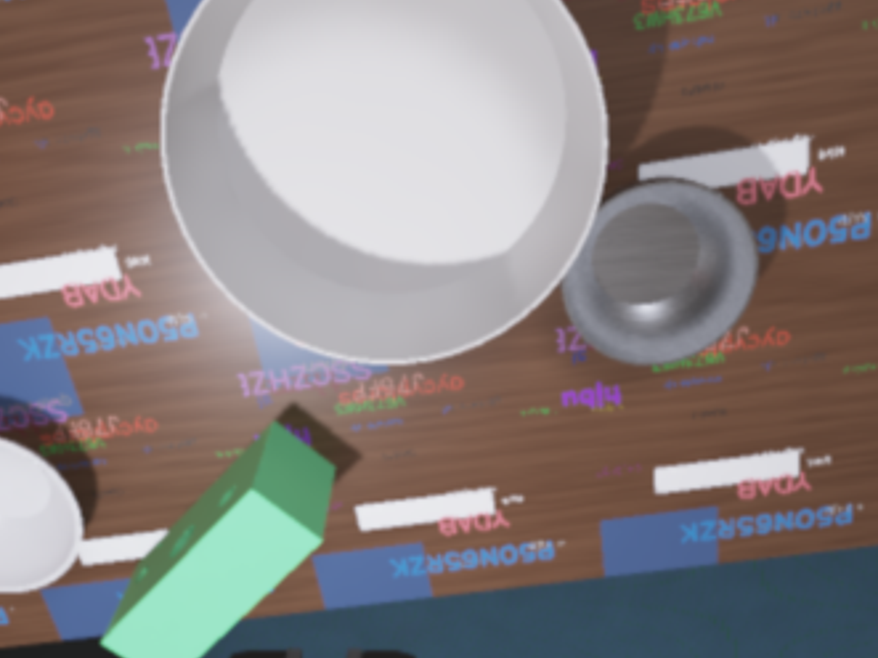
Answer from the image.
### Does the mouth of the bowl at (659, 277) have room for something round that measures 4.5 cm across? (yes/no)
Yes

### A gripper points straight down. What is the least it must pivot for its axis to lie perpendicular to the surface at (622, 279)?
0 deg

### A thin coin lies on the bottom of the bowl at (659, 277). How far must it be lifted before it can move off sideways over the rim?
3.6 cm

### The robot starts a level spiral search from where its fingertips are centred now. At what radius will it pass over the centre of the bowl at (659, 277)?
15.8 cm

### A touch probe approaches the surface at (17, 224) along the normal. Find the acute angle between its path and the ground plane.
90 deg

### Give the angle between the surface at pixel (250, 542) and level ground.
0 deg

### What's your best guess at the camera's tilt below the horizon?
67 deg

